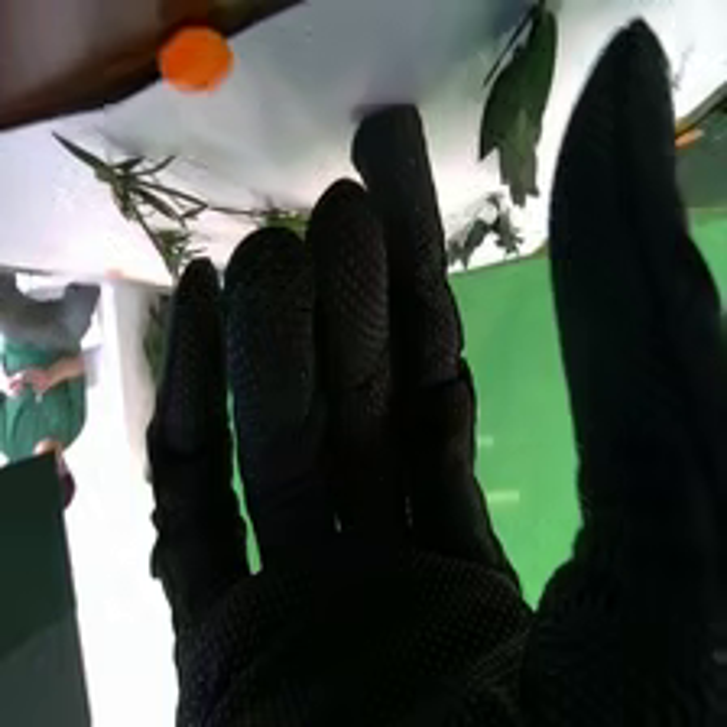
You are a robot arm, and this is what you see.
### If I'm looking through this camera, how far away is the surface at (x=4, y=485)?
approximately 49.7 cm

